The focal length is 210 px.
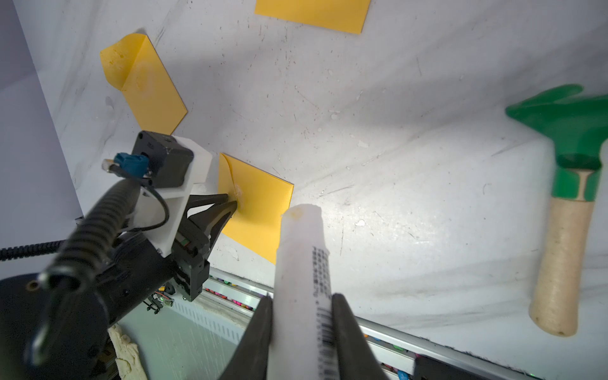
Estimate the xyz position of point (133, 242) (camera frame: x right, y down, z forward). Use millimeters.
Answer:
(-141, 45, 180)

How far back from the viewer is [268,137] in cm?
24.0

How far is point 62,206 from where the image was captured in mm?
562

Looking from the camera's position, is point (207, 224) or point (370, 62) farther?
point (207, 224)

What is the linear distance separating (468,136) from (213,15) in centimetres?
27.1

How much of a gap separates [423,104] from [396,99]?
0.80 inches

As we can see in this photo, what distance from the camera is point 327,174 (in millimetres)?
219

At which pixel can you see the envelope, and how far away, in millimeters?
(259, 211), 271 millimeters

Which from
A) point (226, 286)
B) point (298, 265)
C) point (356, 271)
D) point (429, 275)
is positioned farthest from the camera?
point (226, 286)

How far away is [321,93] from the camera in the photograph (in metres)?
0.201

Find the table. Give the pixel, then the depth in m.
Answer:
(394, 164), 0.188 m

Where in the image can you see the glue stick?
[300, 236]

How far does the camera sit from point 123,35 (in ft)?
1.013

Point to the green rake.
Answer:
(566,131)

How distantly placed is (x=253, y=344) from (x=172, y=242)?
0.504 ft

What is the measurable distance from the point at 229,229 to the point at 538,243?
31.7cm

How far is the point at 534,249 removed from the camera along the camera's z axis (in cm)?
15.9

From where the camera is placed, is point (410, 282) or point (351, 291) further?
point (351, 291)

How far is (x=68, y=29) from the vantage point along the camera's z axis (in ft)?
1.212

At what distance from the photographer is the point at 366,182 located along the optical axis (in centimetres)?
20.3

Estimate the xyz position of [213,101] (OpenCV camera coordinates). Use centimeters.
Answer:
(-10.6, -9.6, 26.2)
